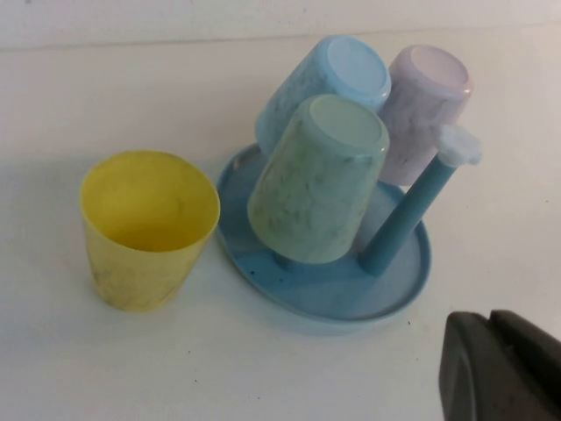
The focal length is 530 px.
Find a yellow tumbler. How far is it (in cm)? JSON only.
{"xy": [151, 206], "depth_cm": 36.6}
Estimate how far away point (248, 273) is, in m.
0.409
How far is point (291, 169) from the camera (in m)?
0.307
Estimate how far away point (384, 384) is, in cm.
38.0
